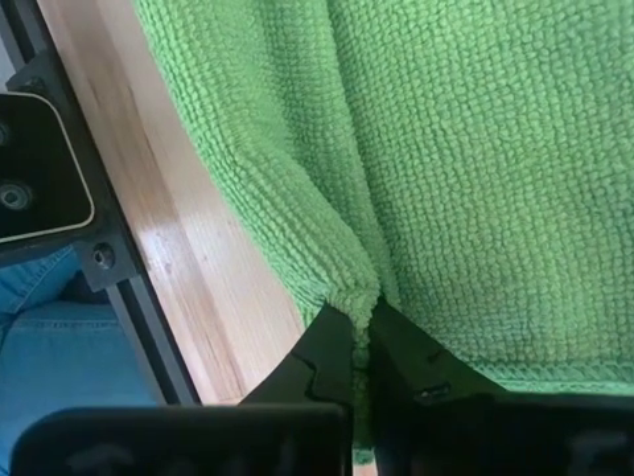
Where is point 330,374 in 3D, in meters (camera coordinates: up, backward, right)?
(-0.021, -0.066, 0.002)

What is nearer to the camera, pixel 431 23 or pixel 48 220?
pixel 431 23

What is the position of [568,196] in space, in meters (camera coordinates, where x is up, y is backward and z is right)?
(0.009, -0.094, 0.055)

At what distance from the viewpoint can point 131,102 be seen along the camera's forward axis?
13.1cm

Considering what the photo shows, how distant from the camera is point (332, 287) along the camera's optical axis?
0.099 m

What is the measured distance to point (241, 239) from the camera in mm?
125

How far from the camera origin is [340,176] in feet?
0.360

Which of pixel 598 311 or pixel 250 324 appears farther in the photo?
pixel 250 324

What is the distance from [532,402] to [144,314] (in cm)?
13.8

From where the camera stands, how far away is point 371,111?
0.349 feet

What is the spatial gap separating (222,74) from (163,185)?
0.045 m

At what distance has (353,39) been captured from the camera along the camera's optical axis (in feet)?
0.344

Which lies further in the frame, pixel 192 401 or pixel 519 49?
pixel 192 401

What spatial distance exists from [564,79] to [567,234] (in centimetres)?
3.3

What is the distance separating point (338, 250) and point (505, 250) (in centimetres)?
3.8

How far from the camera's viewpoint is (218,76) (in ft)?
0.333

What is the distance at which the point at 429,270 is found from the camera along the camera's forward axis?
4.19 inches

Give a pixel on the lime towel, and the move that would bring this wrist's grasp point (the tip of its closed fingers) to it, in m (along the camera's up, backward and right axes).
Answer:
[345,280], offset (0.009, 0.011, -0.002)
